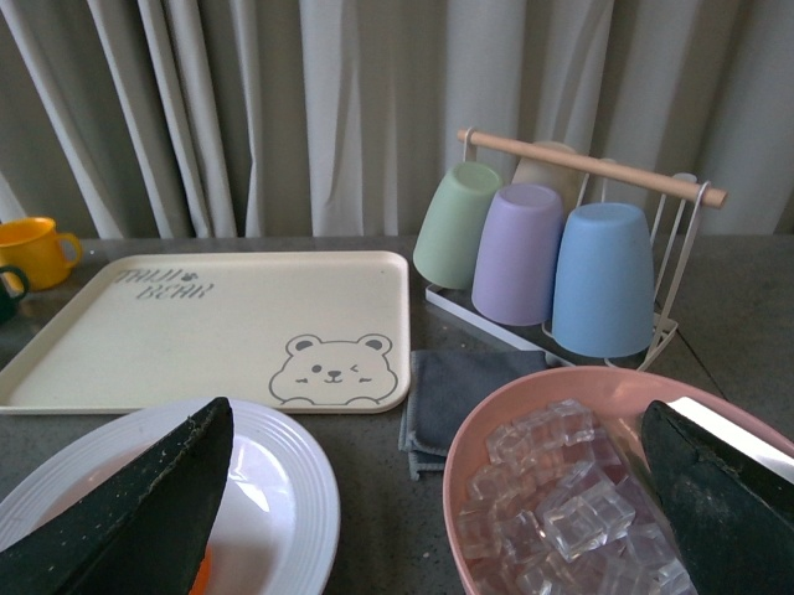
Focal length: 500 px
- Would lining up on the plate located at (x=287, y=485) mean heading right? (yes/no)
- No.
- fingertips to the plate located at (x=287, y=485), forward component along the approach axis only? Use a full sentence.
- Looking down the gripper's axis, the fingertips are behind the plate located at (x=287, y=485) by 147 millimetres.
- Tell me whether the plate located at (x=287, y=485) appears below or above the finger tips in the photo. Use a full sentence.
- The plate located at (x=287, y=485) appears below the finger tips in the photo.
